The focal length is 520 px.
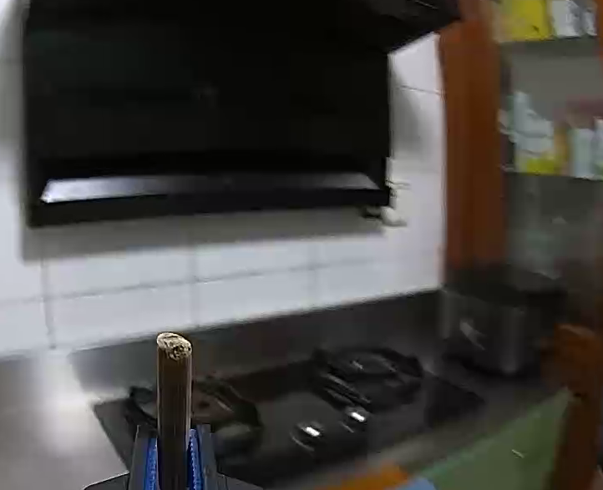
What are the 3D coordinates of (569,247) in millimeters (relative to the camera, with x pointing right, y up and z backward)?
(762, 16, -1315)

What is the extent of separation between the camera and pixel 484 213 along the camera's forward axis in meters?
1.52

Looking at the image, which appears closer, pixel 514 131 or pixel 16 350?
pixel 16 350

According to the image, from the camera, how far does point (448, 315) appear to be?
1296mm

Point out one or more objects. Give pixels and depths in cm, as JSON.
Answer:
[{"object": "dark chopstick", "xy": [172, 439], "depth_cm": 10.0}]

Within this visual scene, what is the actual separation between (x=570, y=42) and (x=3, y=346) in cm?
163.5

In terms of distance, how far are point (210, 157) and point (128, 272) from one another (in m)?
0.30

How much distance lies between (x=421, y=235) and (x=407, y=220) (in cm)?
7.6

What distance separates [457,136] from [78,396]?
129.3 centimetres

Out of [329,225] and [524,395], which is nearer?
[524,395]

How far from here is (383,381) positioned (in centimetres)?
109.8

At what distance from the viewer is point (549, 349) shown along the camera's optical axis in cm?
120.4

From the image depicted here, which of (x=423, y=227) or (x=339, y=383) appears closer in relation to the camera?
(x=339, y=383)

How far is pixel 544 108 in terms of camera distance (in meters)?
1.35

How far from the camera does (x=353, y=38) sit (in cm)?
118.2

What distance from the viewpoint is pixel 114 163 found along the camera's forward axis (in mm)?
956

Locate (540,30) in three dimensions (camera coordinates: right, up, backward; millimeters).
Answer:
(730, 630, -1304)

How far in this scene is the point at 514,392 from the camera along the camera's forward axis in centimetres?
111.9
